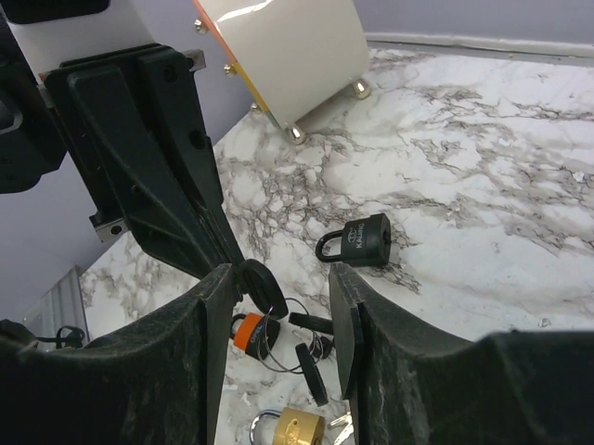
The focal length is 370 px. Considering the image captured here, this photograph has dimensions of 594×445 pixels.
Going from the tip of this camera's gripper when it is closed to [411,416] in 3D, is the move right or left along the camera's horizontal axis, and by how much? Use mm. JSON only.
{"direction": "right", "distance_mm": 23}

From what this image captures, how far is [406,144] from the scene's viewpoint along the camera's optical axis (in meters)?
0.480

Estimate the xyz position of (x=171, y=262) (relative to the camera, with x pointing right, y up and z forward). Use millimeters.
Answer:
(-70, -21, 200)

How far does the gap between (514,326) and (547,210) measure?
4.68 inches

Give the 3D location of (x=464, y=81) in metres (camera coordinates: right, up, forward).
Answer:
(0.227, 0.196, 0.495)

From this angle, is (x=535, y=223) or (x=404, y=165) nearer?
(x=535, y=223)

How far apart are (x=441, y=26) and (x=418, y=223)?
379 millimetres

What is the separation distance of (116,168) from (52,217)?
2.079 feet

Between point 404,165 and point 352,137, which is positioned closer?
point 404,165

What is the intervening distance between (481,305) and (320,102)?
39.2cm

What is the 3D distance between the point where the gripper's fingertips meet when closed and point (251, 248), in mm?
370

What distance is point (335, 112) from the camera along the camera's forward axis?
604 mm

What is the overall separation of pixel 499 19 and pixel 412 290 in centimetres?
41.1

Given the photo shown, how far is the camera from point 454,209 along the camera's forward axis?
38.8 cm

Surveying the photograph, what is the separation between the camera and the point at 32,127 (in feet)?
0.602

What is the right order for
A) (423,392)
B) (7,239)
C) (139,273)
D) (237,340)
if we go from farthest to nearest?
1. (7,239)
2. (139,273)
3. (237,340)
4. (423,392)

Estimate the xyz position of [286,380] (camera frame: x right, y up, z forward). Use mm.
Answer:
(-13, -159, 370)

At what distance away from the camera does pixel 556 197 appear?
34.1cm

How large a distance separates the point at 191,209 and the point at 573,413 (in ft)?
0.542

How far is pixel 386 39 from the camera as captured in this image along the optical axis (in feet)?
2.182

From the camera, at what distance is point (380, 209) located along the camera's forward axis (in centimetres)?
43.8

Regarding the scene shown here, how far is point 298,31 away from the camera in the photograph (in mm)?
464

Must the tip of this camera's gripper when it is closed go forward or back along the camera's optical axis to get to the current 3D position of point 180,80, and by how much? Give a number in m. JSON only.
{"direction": "forward", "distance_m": 0.026}

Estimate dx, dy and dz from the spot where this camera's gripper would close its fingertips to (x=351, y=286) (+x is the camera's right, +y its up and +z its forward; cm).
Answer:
(2.3, -0.1, -3.8)

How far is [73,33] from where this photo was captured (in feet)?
0.528

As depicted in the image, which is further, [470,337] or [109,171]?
[470,337]

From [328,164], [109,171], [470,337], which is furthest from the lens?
[328,164]
